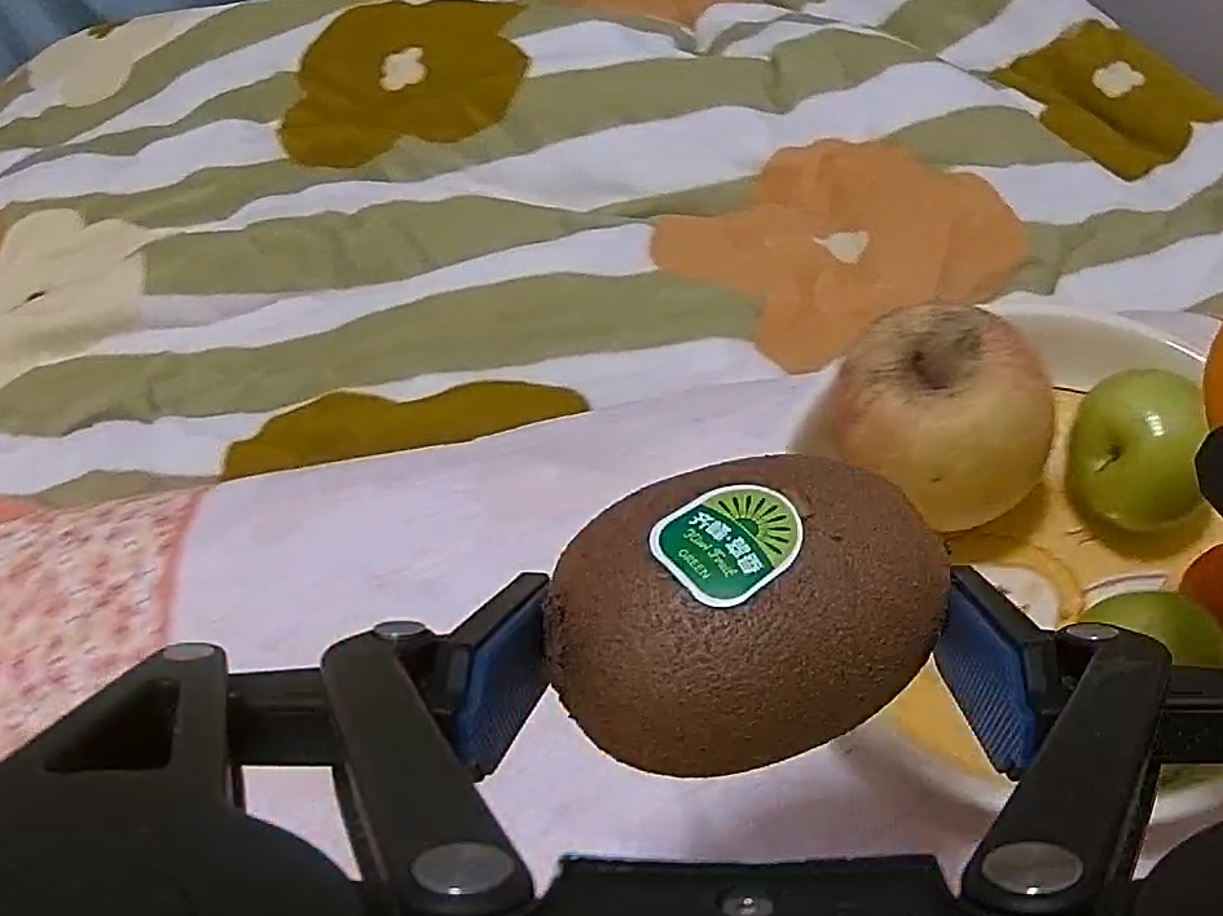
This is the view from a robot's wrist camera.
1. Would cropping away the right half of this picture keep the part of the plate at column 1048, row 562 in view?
No
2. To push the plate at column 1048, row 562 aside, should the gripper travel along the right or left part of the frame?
Right
